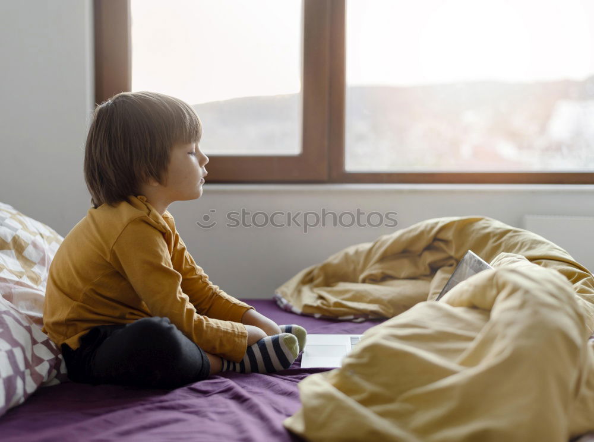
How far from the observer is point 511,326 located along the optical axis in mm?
684

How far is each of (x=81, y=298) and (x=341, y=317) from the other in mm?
685

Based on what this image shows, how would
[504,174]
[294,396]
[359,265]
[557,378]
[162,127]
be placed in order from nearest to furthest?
[557,378] → [294,396] → [162,127] → [359,265] → [504,174]

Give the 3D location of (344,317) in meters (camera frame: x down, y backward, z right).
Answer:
(0.26, -1.47, 0.13)

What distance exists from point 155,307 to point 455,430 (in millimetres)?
607

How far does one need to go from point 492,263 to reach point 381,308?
369 millimetres

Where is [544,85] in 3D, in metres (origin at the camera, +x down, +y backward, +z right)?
(-0.51, -2.06, 0.93)

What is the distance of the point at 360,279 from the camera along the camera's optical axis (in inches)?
64.4

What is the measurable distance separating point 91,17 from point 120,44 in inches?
5.1

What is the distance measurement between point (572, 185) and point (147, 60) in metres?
1.60

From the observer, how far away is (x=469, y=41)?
6.65 ft

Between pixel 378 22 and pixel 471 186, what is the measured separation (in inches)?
27.0

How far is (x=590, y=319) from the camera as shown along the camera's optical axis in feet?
3.67

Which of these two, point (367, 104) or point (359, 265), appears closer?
point (359, 265)

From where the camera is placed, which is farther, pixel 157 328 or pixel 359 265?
pixel 359 265

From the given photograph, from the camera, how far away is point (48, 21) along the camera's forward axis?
186 cm

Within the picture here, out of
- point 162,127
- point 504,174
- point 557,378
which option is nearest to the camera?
point 557,378

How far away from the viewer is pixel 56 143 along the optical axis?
6.23 feet

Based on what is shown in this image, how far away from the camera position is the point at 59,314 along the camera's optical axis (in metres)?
1.05

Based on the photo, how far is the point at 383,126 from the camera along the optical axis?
6.82 ft

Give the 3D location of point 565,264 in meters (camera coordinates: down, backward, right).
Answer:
(0.10, -1.30, 0.63)

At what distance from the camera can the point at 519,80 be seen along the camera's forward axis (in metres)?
2.06

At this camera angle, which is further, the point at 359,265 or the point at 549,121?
the point at 549,121
